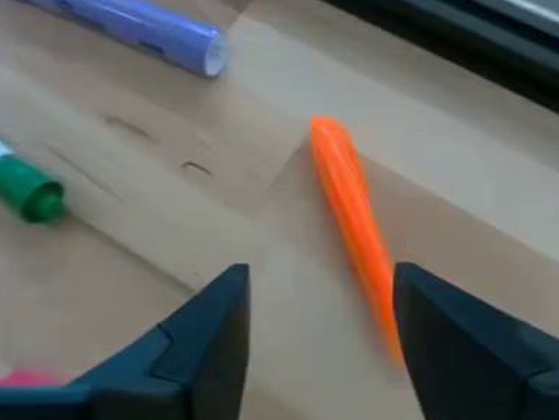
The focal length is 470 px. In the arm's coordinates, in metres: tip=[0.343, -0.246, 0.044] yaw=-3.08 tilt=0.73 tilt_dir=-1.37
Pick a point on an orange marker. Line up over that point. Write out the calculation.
Orange marker: pixel (349, 233)
Going straight down, the gripper lands at: (335, 317)
Error right in the picture ≈ 0.007 m
Error up in the picture ≈ 0.029 m
Picture right, in the arm's axes = (cos(yaw), sin(yaw)) = (cos(-3.08), sin(-3.08)) = (-0.998, -0.062)
Picture up, in the arm's axes = (-sin(yaw), cos(yaw)) = (0.062, -0.998)
Move = error right · picture right + error up · picture up = 0.007 · (-0.998, -0.062) + 0.029 · (0.062, -0.998) = (-0.005, -0.029) m
Goal = tip + move = (0.343, -0.246) + (-0.005, -0.029) = (0.338, -0.275) m
Distance to move = √((-0.005)² + (-0.029)²) = 0.029 m
Lined up to begin with (within 0.02 m)? 0.029 ≥ 0.02, so no
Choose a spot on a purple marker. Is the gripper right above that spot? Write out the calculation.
Purple marker: pixel (102, 10)
Going straight down, the gripper lands at: (335, 317)
Error right in the picture ≈ -0.088 m
Error up in the picture ≈ 0.118 m
Picture right, in the arm's axes = (cos(yaw), sin(yaw)) = (cos(-3.08), sin(-3.08)) = (-0.998, -0.062)
Picture up, in the arm's axes = (-sin(yaw), cos(yaw)) = (0.062, -0.998)
Move = error right · picture right + error up · picture up = -0.088 · (-0.998, -0.062) + 0.118 · (0.062, -0.998) = (0.095, -0.112) m
Goal = tip + move = (0.343, -0.246) + (0.095, -0.112) = (0.438, -0.358) m
Distance to move = √(0.095² + (-0.112)²) = 0.147 m
Lined up (within 0.02 m)? 0.147 ≥ 0.02, so no
